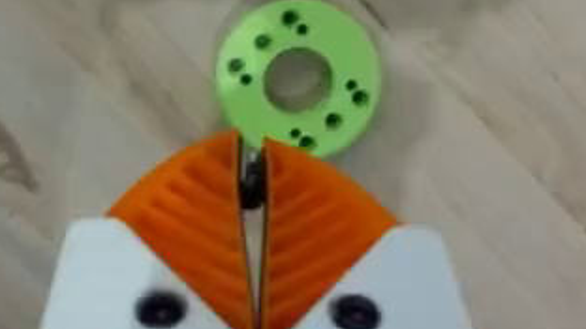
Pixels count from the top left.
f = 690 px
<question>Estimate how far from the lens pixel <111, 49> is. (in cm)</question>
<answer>~36.8 cm</answer>
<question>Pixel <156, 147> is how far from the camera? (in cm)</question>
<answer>~38.4 cm</answer>
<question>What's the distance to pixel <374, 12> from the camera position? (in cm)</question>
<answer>~37.6 cm</answer>
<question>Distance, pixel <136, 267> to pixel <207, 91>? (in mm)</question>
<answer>~259 mm</answer>
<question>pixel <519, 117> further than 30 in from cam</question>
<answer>no</answer>
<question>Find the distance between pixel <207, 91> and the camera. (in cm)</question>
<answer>~37.8 cm</answer>
